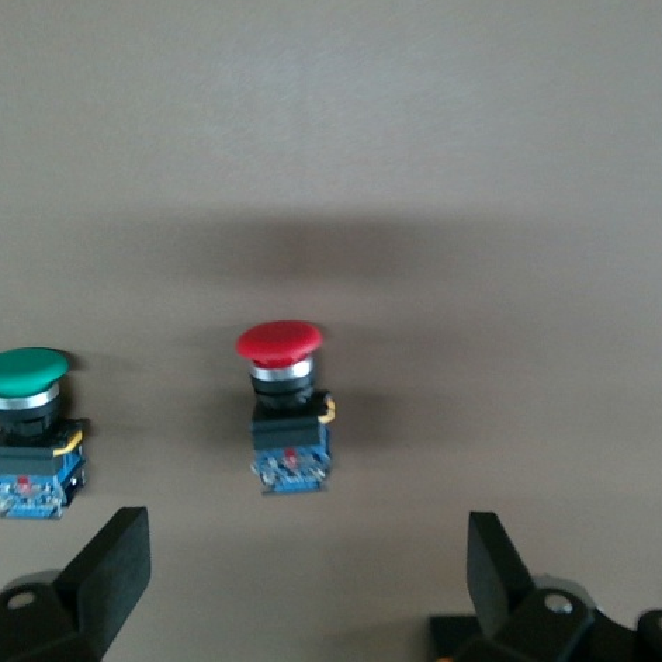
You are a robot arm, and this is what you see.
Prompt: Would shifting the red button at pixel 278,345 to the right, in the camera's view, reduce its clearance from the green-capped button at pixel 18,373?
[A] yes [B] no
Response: [B]

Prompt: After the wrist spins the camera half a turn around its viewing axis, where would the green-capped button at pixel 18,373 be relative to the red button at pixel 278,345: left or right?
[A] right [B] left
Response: [A]

